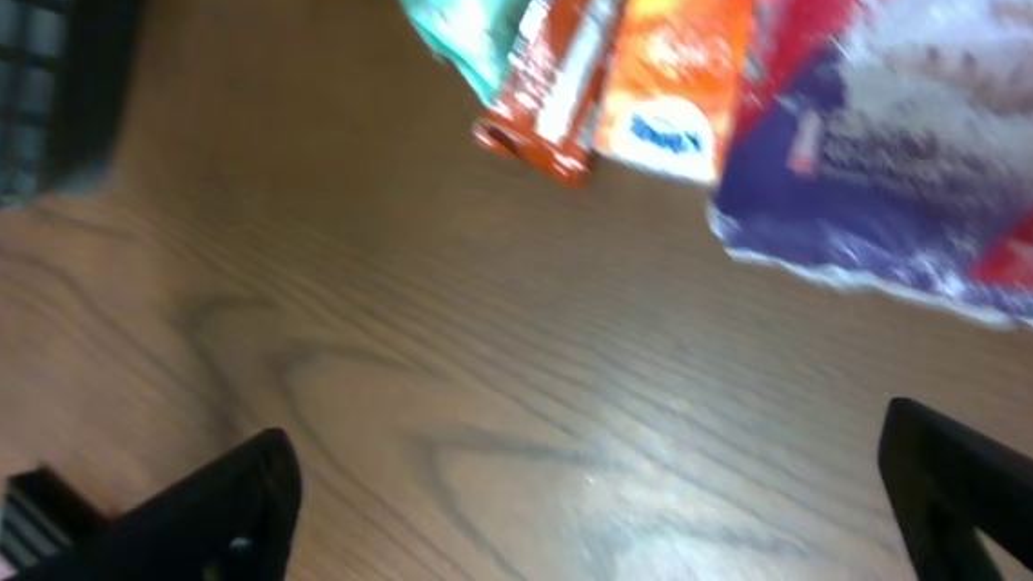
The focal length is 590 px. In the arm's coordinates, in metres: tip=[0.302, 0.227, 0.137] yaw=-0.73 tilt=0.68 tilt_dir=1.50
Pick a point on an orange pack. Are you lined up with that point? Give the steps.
Orange pack: at (676, 73)
Spot straight below the gripper: (742, 375)
Error right in the picture ≈ -0.013 m
Error up in the picture ≈ 0.108 m
Picture right, in the arm's axes = (cos(yaw), sin(yaw)) = (cos(-0.73), sin(-0.73)) = (0.745, -0.667)
Picture up, in the arm's axes = (-sin(yaw), cos(yaw)) = (0.667, 0.745)
Move = error right × picture right + error up × picture up = -0.013 × (0.745, -0.667) + 0.108 × (0.667, 0.745) = (0.062, 0.089) m
New position = tip + move = (0.302, 0.227) + (0.062, 0.089) = (0.364, 0.316) m
Length of the move = √(0.062² + 0.089²) = 0.108 m
Lined up (within 0.02 m)? 0.108 ≥ 0.02, so no
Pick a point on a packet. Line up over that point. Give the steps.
Packet: at (943, 173)
Spot straight below the gripper: (742, 375)
Error right in the picture ≈ 0.062 m
Error up in the picture ≈ 0.060 m
Picture right, in the arm's axes = (cos(yaw), sin(yaw)) = (cos(-0.73), sin(-0.73)) = (0.745, -0.667)
Picture up, in the arm's axes = (-sin(yaw), cos(yaw)) = (0.667, 0.745)
Move = error right × picture right + error up × picture up = 0.062 × (0.745, -0.667) + 0.060 × (0.667, 0.745) = (0.086, 0.003) m
New position = tip + move = (0.302, 0.227) + (0.086, 0.003) = (0.388, 0.230) m
Length of the move = √(0.086² + 0.003²) = 0.086 m
Already lined up (within 0.02 m)? 0.086 ≥ 0.02, so no
